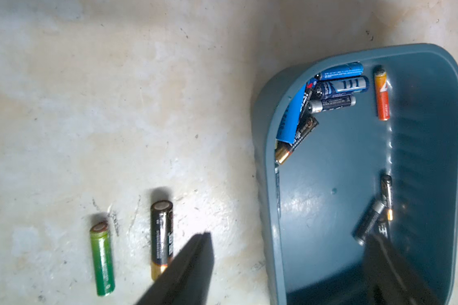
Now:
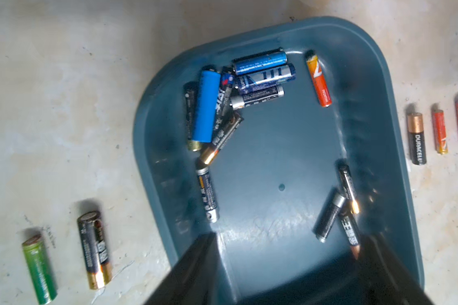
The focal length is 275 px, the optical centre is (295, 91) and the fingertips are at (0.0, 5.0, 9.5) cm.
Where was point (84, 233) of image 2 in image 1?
[158, 224]
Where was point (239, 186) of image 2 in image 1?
[300, 187]
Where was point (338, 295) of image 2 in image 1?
[364, 293]
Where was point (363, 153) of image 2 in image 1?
[407, 165]
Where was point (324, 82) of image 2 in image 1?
[387, 97]
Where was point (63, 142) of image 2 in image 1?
[145, 125]
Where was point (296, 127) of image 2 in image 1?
[355, 136]
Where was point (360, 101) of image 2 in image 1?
[420, 120]
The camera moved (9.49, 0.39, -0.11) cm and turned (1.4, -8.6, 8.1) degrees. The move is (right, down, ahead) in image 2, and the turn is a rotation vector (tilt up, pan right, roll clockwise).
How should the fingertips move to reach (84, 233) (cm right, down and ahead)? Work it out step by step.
In image 1: (158, 224)
Lens distortion: small
Without the rotation = (158, 224) rotated by (-1.4, 8.6, -8.1) degrees = (224, 239)
Disparity in x = 224 - 84 = 140 px
Pixels from centre = 224 - 295 = -71 px
Depth = (focal length * move right - pixels from centre * move ahead) / disparity = (275 * 9.49 - (-71) * (-0.11)) / 140 = (2609.75 - 7.81) / 140 = 2601.94 / 140 = 18.6 cm
Right of the camera ~ -14.3 cm
Down from the camera ~ 9.1 cm
Offset = (right, down, depth) - fingertips = (-14.3, 9.1, 18.6) - (0.0, 5.0, 9.5) = (-14.3, 4.1, 9.1) cm
Would closing now pinch that exact spot? no
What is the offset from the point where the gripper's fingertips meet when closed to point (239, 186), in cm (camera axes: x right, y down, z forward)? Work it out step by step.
In image 1: (300, 187)
Lens distortion: small
Without the rotation = (300, 187) rotated by (-1.4, 8.6, -8.1) degrees = (356, 192)
Disparity in x = 356 - 239 = 117 px
Pixels from centre = 356 - 295 = 61 px
Depth = (focal length * move right - pixels from centre * move ahead) / disparity = (275 * 9.49 - 61 * (-0.11)) / 117 = (2609.75 - (-6.71)) / 117 = 2616.46 / 117 = 22.4 cm
Right of the camera ~ -4.5 cm
Down from the camera ~ 7.3 cm
Offset = (right, down, depth) - fingertips = (-4.5, 7.3, 22.4) - (0.0, 5.0, 9.5) = (-4.5, 2.3, 12.9) cm
Would closing now pinch that exact spot? no
